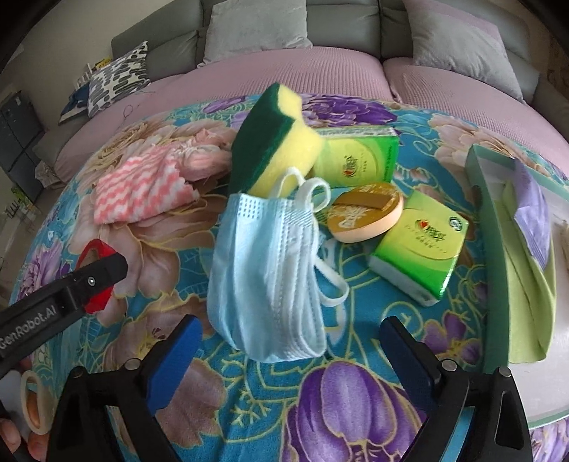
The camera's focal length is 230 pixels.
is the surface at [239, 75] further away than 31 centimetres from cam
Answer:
yep
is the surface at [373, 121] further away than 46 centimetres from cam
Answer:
nope
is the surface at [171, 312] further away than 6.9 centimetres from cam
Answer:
yep
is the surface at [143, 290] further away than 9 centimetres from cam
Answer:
yep
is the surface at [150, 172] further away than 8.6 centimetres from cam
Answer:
yep
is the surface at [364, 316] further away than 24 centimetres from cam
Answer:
nope
